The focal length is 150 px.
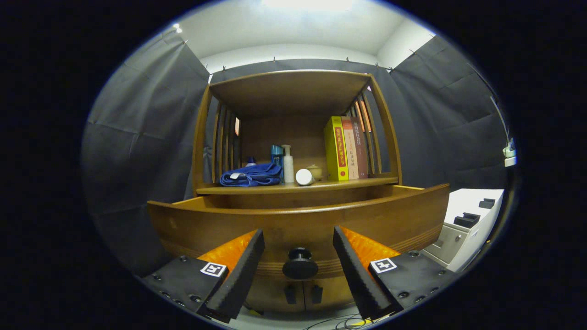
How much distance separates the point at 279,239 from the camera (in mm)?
165

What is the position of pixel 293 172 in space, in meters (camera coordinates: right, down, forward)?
(-0.018, 0.005, 0.689)

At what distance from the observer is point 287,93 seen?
520 mm

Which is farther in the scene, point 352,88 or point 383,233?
point 352,88

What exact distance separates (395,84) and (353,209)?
76.44 inches

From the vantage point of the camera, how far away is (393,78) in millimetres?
1186

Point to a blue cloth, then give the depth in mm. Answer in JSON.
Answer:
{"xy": [251, 175], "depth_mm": 445}

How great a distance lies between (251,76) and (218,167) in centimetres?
39.4

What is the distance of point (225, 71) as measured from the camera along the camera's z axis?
1.165 meters

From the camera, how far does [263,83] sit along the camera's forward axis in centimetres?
43.4

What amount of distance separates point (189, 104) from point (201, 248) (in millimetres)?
1203

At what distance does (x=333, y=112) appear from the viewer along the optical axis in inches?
28.41

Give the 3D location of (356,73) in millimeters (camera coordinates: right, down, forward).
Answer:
(205, -392, 384)

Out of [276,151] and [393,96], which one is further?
[393,96]

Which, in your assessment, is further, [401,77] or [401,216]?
[401,77]

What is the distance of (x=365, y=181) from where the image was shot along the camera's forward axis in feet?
1.237

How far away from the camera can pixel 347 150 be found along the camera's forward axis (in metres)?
0.555

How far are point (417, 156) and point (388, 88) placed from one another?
2.988ft
